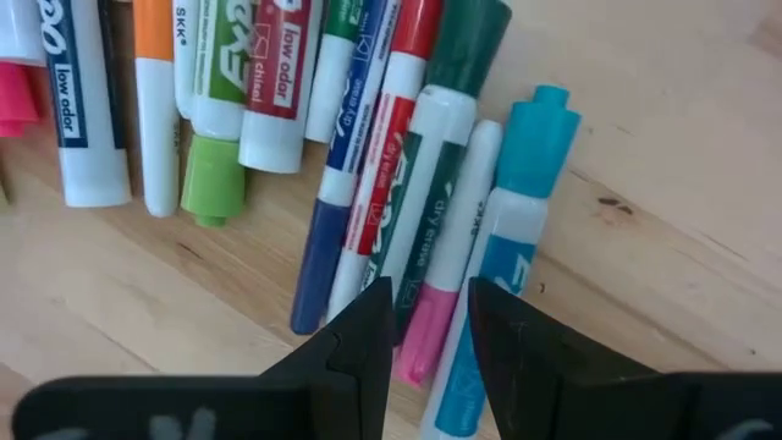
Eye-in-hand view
**Question:** The arm must reach the green marker at (213,191), starting from the pink-capped marker at (417,361); which direction across the image is that, left or right?
**Answer:** Left

**Question:** Which side of the green marker at (213,191) would I tap, right or left as seen in the image, to move it farther from the pink-capped marker at (417,361)?
**Answer:** Right

